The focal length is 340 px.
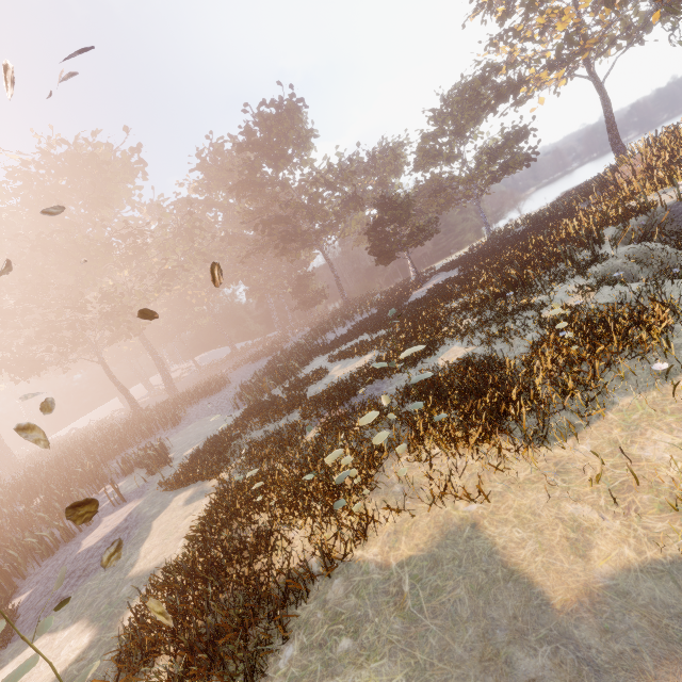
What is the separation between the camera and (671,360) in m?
5.95

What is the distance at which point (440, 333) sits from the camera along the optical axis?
46.4ft

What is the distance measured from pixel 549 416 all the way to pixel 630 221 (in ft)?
50.9

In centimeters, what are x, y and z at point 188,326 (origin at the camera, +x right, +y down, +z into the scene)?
(-3187, -300, 7106)

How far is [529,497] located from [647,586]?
1558 millimetres

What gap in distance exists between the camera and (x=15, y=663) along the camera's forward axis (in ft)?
24.4

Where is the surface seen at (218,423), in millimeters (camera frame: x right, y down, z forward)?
(-7536, 5101, 21062)

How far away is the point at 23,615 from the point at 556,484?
1387cm

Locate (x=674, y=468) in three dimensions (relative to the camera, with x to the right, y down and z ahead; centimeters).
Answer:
(426, 163, 437)

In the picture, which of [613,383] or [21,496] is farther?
[21,496]

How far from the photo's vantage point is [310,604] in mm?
5047

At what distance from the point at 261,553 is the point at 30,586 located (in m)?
10.6

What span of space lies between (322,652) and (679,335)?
8069 mm

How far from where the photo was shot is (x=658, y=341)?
6.48 m

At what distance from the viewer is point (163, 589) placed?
685 centimetres

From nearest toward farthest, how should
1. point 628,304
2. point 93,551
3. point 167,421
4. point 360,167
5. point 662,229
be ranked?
point 628,304 < point 93,551 < point 662,229 < point 167,421 < point 360,167

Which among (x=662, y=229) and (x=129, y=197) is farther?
(x=129, y=197)

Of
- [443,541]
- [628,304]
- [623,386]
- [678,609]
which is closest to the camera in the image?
[678,609]

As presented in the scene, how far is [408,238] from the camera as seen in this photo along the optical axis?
29.8 m

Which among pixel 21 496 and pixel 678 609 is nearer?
pixel 678 609

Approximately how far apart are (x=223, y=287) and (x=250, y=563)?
65041 millimetres

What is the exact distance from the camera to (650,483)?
436cm

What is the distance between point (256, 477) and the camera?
9.52 m
